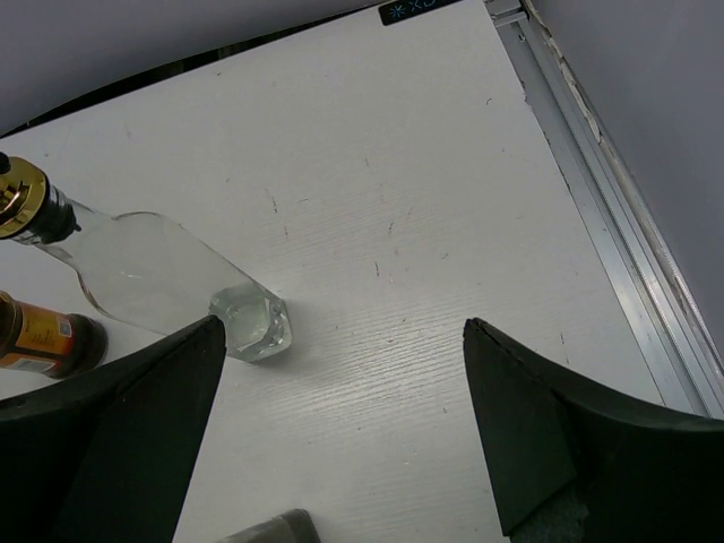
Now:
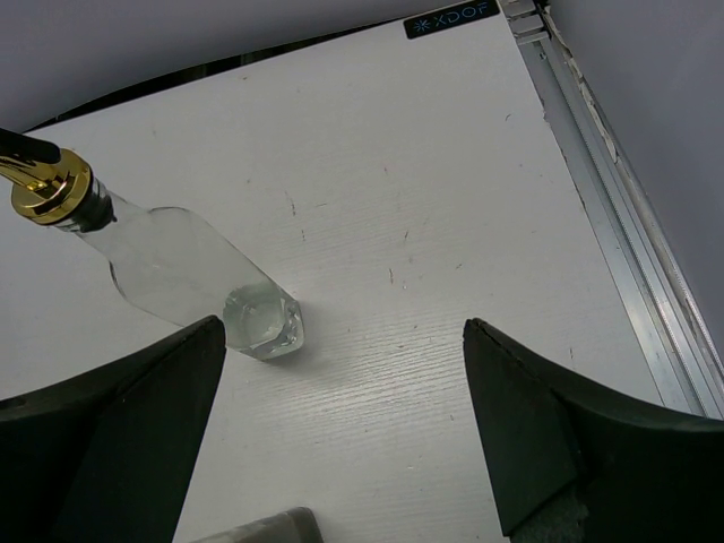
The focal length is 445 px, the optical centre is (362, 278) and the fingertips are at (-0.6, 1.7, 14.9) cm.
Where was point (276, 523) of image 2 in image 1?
[270, 528]
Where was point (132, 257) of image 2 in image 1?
[102, 266]
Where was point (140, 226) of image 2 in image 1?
[107, 234]
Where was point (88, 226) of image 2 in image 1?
[50, 237]
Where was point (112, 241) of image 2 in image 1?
[78, 251]
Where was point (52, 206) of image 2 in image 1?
[6, 219]
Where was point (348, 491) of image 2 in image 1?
[344, 490]
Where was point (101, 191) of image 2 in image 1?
[60, 200]
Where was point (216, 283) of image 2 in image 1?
[195, 288]
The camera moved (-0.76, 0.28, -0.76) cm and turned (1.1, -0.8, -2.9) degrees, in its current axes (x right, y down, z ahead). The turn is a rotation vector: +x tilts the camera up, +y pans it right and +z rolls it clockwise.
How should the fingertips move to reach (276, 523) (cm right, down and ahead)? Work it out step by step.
Same point in image 1: (270, 528)
Lens distortion: small, but the point shifts too little to triangulate reliably
Depth by eye ≈ 31.5 cm
Right of the camera ≈ -6.1 cm
Down from the camera ≈ 17.6 cm
Offset = (right, down, depth) − fingertips = (-6.1, 17.6, 31.5) − (-0.6, 1.7, 14.9) = (-5.5, 15.9, 16.6) cm
Would the fingertips close on that exact spot? no
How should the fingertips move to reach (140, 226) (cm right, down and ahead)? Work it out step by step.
Same point in image 1: (107, 234)
Lens distortion: small
Corrected for the turn = (107, 234) rotated by (-1.1, 0.8, 2.9) degrees = (118, 230)
Disparity in x = 118 − 140 = -22 px
Pixels from centre = 118 − 362 = -244 px
Depth = (focal length × move right − pixels from centre × move ahead) ÷ disparity = (445 × (-0.76) − (-244) × (-0.76)) ÷ (-22) = (-338.2 − 185.44) ÷ (-22) = -523.64 ÷ (-22) = 23.8 cm
Right of the camera = (x − centre x) × depth ÷ focal length = (140 − 362) × 23.8 ÷ 445 = -11.9 cm
Down from the camera = (y − centre y) × depth ÷ focal length = (226 − 278) × 23.8 ÷ 445 = -2.8 cm
Offset = (right, down, depth) − fingertips = (-11.9, -2.8, 23.8) − (-0.6, 1.7, 14.9) = (-11.3, -4.5, 8.9) cm
Would the fingertips close on that exact spot? no
